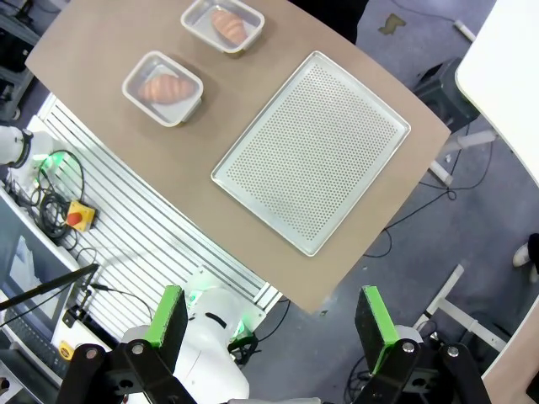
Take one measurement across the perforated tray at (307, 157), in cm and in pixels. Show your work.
Actual size ~ 30.6 cm
Edges: (261, 111), (363, 192)
Apparent size = sqrt((363 - 261)**2 + (192 - 111)**2) = 130 px
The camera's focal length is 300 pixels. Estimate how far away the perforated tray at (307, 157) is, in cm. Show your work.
Distance from the camera = focal length * actual size / apparent size = 300 * 30.6 / 130 = 70.6 cm
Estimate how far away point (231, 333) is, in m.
0.725
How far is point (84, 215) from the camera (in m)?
0.801
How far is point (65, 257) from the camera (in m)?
0.802
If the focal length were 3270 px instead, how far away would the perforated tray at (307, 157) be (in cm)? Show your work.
Distance from the camera = focal length * actual size / apparent size = 3270 * 30.6 / 130 = 769.7 cm
